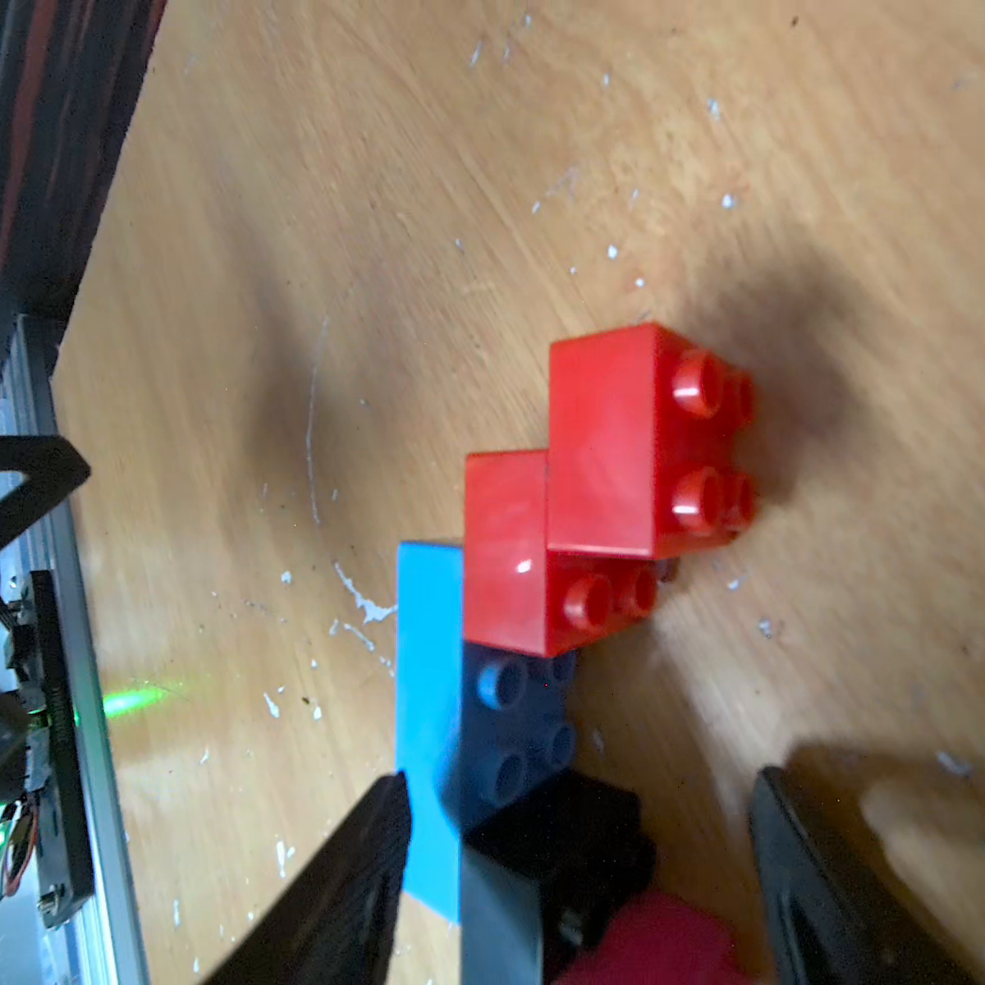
How much should the end effector move right or left, up or down, and forward or back to get to the square blue brick? [cm]
=> 1.5 cm left, 0.3 cm up and 1.0 cm forward, relative to the hand.
